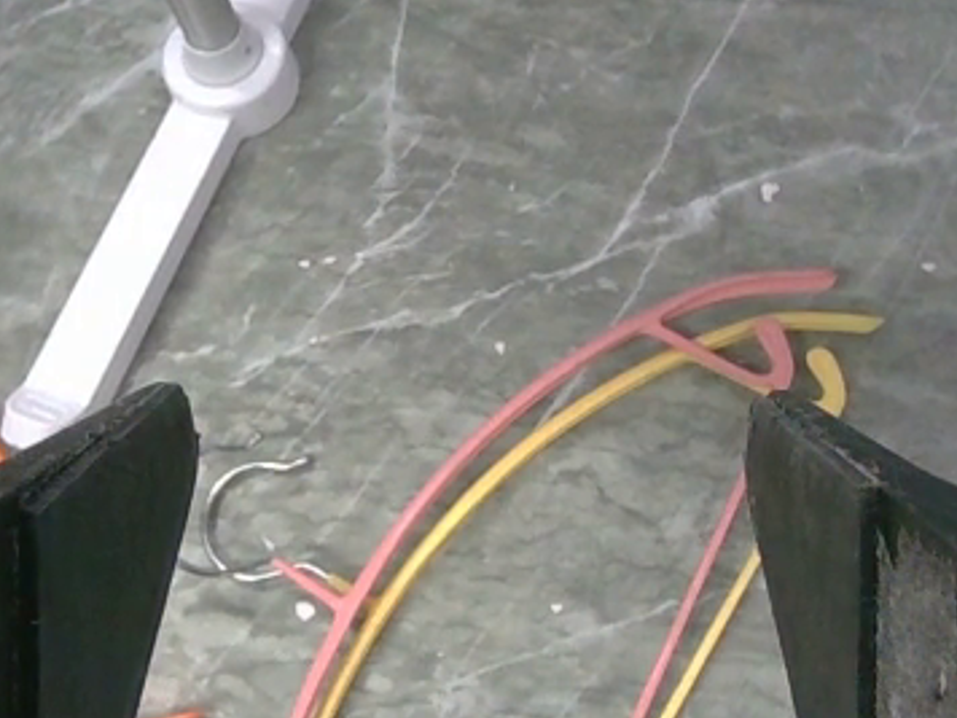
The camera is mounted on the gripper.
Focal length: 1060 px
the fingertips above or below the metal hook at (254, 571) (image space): Above.
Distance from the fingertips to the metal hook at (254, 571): 0.301 m.
